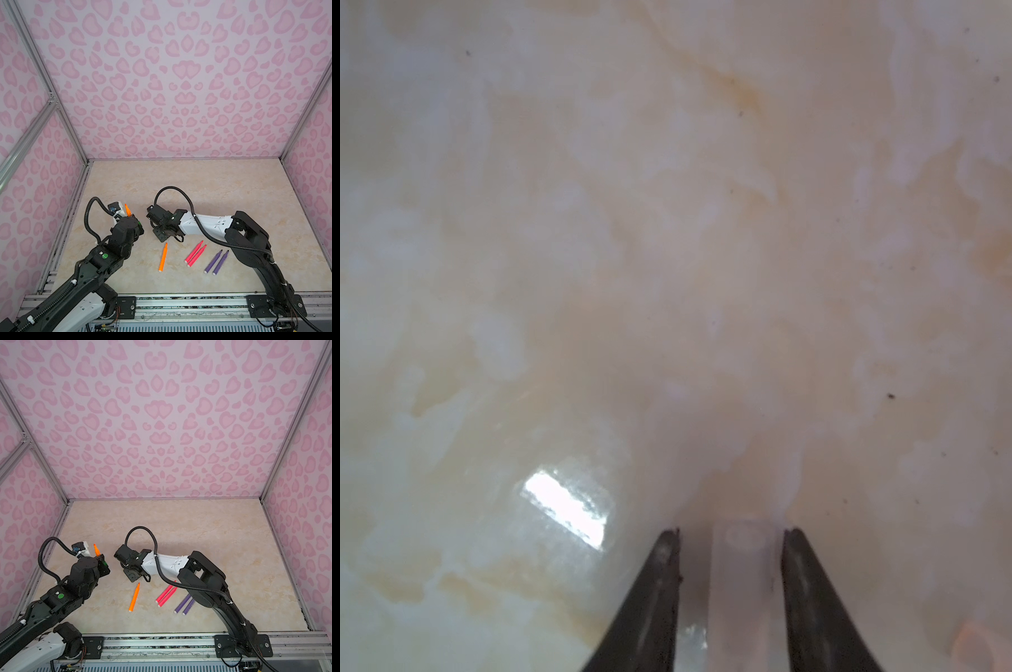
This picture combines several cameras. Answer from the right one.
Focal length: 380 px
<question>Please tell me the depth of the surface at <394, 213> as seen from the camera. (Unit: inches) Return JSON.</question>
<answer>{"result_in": 4.1}</answer>
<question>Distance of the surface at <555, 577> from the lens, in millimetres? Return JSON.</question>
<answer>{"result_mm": 102}</answer>
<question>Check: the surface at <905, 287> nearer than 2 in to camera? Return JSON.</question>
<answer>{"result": false}</answer>
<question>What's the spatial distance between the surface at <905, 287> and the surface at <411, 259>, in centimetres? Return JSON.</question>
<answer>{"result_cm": 12.6}</answer>
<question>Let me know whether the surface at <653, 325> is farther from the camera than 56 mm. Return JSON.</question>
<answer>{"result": true}</answer>
